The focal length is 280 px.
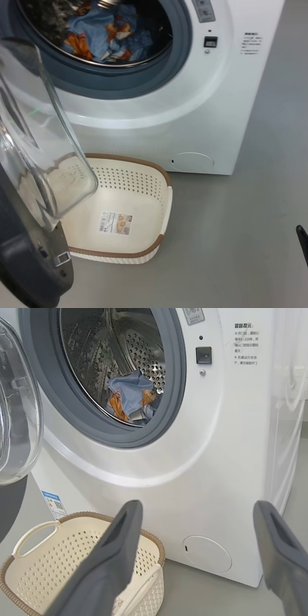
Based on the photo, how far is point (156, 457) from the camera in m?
0.503

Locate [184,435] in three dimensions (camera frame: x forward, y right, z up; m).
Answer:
(0.443, 0.048, 0.042)

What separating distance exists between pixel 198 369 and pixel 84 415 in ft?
0.923

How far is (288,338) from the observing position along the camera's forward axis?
0.342 meters

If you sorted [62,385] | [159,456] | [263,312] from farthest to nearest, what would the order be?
1. [62,385]
2. [159,456]
3. [263,312]

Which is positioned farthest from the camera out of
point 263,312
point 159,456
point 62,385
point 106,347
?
point 106,347

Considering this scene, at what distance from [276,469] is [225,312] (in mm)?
251

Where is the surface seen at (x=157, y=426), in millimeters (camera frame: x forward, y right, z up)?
(463, 6, 58)

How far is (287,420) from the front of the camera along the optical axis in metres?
0.453

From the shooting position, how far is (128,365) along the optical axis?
2.322ft

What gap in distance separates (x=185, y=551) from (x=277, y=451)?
11.12 inches

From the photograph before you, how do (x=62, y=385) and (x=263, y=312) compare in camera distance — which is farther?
(x=62, y=385)

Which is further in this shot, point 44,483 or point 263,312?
point 44,483

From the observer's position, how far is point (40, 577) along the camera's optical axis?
60.1 cm

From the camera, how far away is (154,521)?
1.877ft

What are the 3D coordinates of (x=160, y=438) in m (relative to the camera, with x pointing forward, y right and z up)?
(0.476, 0.011, 0.040)

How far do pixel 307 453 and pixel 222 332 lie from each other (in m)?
0.811

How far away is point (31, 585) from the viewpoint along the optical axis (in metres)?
0.581

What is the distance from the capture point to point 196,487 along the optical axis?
463 mm

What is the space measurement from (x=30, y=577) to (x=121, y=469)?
278mm

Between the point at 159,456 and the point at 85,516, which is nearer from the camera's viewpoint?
the point at 159,456

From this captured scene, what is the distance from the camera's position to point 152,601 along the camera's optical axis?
18.85 inches

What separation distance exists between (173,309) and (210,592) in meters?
0.507
